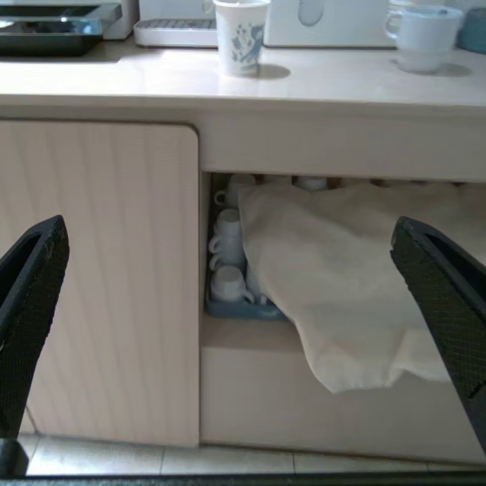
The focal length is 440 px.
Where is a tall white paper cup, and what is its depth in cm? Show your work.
Pixel: (246, 48)
Endpoints: (217, 38), (263, 38)
Apparent size = 263 - 217 = 46 px
Real size ~ 6.1 cm
Depth = focal length * real size / apparent size = 440 * 6.1 / 46 = 58.3 cm
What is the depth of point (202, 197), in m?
0.65
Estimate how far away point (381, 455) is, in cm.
104.1
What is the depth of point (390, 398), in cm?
89.6
